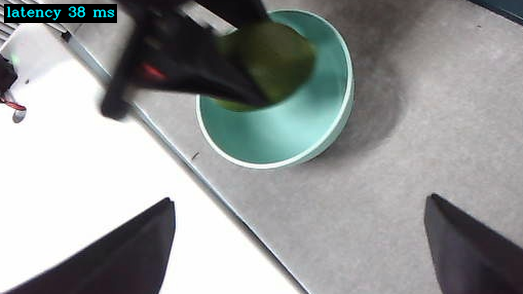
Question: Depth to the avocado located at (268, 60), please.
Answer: 27.1 cm

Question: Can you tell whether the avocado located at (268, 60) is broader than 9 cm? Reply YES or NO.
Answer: NO

